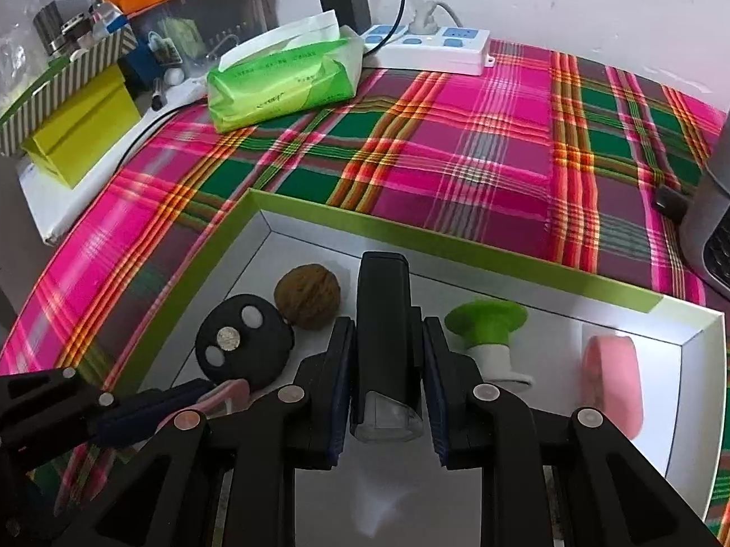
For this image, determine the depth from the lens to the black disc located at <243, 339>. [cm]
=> 13.2 centimetres
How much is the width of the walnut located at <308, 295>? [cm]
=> 2.9 centimetres
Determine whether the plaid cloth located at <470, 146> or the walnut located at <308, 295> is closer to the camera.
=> the walnut
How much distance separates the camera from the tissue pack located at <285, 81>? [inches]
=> 10.2 inches
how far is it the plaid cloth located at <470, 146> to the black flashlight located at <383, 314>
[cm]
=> 15.2 centimetres
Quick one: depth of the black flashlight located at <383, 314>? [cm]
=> 11.1 centimetres
